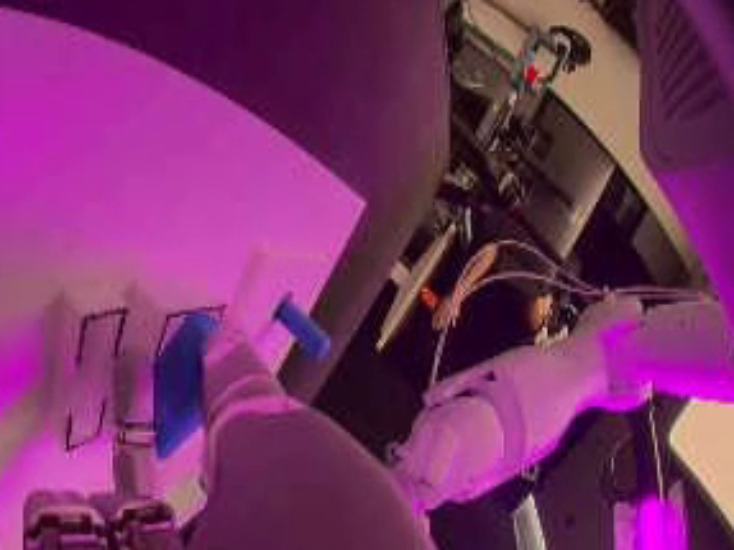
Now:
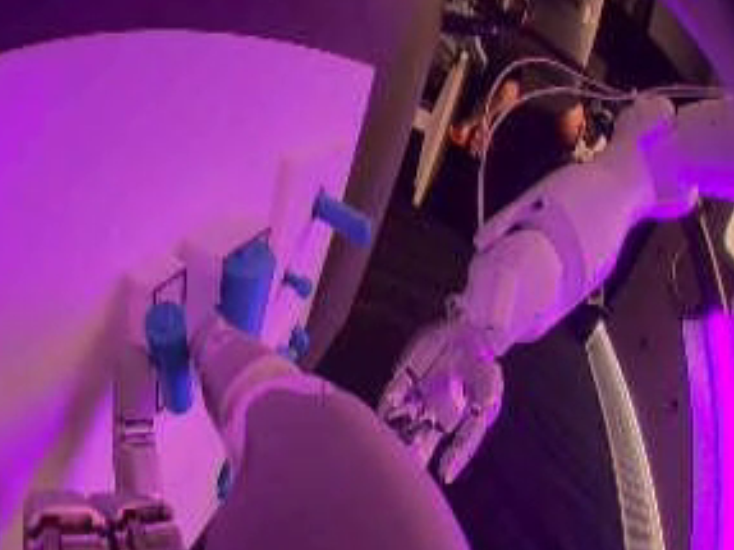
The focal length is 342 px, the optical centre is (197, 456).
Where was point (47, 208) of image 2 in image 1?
[4, 185]
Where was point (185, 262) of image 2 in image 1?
[130, 303]
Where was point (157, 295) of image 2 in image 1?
[89, 323]
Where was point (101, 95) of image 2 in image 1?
[90, 100]
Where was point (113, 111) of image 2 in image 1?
[98, 121]
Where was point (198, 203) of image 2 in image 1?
[160, 254]
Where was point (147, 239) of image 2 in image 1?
[99, 266]
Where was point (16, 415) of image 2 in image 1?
out of view
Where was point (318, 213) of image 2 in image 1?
[280, 317]
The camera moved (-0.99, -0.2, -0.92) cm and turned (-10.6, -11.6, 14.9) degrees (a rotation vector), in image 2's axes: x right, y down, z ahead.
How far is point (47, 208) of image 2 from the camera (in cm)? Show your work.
In image 1: (4, 185)
Lens distortion: too large to triangulate
Estimated depth ≈ 8.1 cm
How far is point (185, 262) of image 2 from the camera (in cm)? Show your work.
In image 1: (130, 303)
Lens distortion: too large to triangulate
Estimated depth ≈ 12.4 cm
